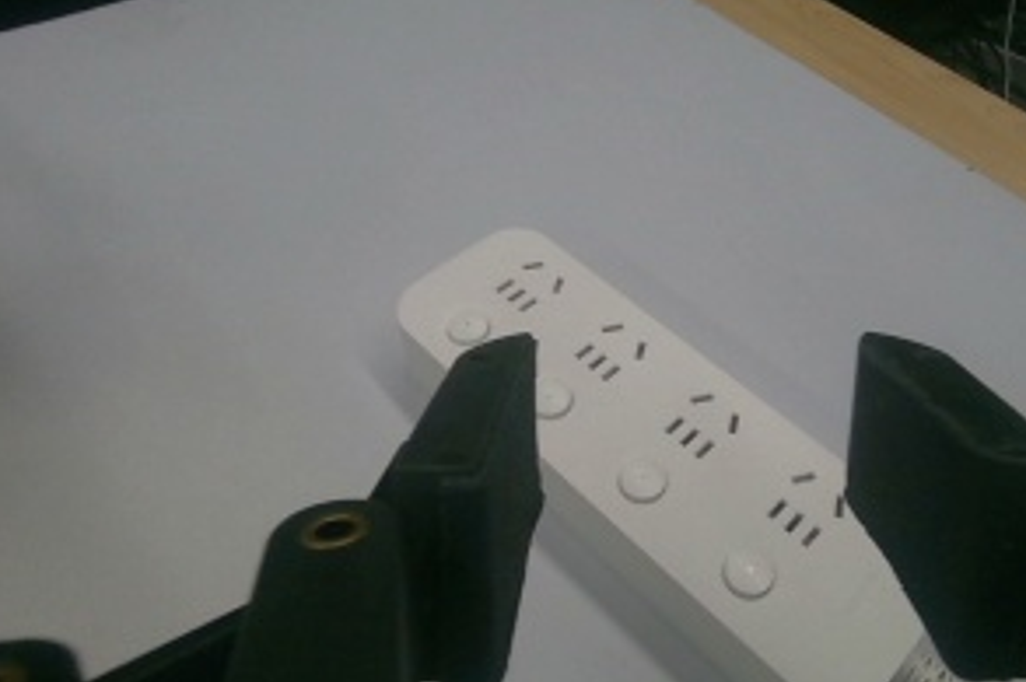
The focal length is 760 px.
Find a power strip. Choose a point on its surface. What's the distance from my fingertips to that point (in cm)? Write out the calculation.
Where the fingertips would meet: pixel (671, 390), depth ≈ 11.2 cm
Power strip: pixel (656, 452), depth ≈ 23.9 cm
Forward = object depth − fingertip depth = 23.9 − 11.2 = 12.7 cm
Right of the fingertips ≈ 0.5 cm
Down from the fingertips ≈ 2.7 cm
Straight-line distance = √(forward² + right² + down²) = √(12.7² + 0.5² + 2.7²) = 13.0 cm
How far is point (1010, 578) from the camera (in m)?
0.07
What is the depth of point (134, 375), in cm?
28.5
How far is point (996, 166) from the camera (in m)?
0.39
